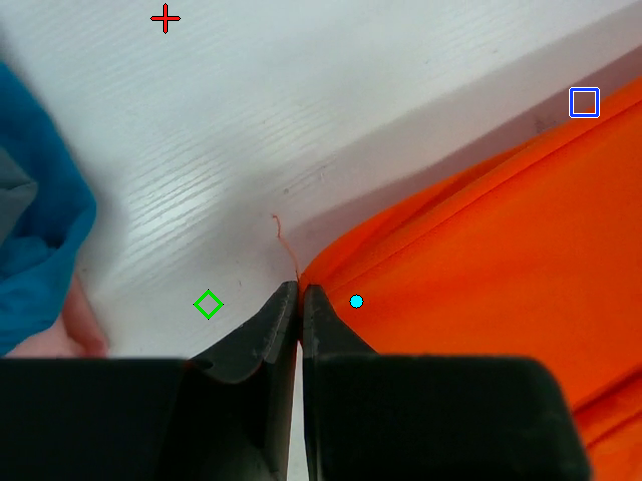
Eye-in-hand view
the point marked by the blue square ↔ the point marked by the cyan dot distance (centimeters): 19.5
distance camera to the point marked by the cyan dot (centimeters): 22.7
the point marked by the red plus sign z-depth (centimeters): 19.4
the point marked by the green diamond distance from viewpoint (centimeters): 22.6
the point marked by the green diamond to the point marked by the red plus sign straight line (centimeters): 15.1
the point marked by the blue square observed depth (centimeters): 24.9
